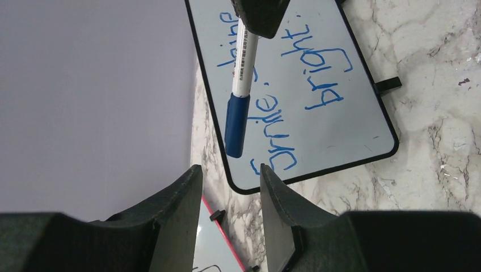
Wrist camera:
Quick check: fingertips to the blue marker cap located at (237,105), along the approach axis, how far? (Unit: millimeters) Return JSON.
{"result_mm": 17}
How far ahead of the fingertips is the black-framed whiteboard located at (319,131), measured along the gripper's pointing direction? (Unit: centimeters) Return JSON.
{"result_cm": 11.1}
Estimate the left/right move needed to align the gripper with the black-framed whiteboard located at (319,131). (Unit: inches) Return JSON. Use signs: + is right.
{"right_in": 3.9}
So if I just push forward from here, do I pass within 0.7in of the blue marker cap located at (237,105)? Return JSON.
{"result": false}
